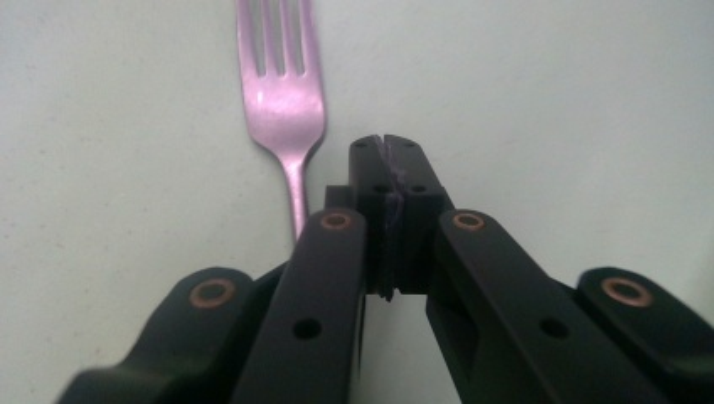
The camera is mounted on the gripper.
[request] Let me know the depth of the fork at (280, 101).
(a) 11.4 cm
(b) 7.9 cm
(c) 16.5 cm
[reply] a
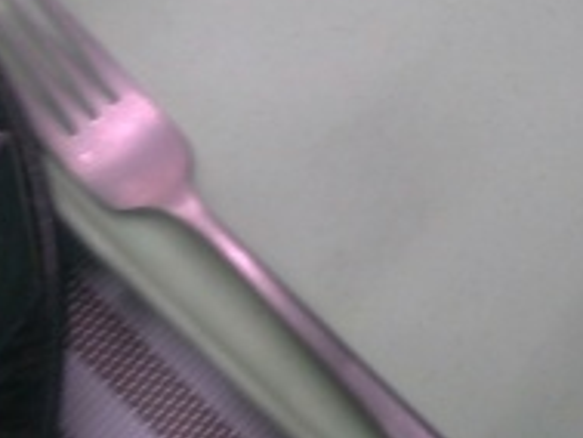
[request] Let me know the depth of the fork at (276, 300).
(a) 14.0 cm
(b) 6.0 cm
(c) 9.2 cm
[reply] a
